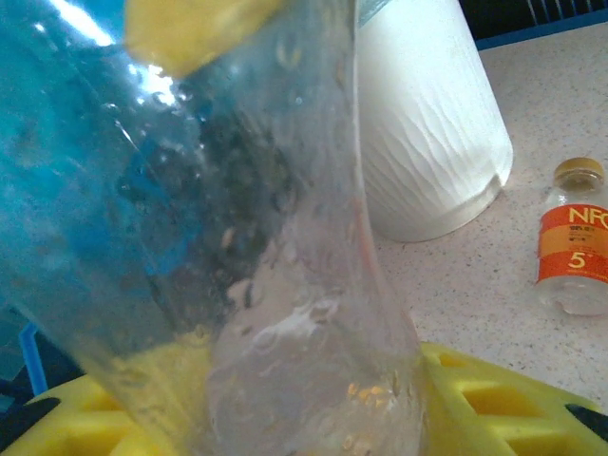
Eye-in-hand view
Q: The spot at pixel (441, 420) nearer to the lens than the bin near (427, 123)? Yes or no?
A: yes
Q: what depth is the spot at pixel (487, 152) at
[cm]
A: 43.5 cm
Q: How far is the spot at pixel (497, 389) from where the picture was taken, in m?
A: 0.069 m
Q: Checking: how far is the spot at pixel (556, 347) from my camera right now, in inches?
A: 12.5 in
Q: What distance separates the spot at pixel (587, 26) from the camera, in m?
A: 0.518 m
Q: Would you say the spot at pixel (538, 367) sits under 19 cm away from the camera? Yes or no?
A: no
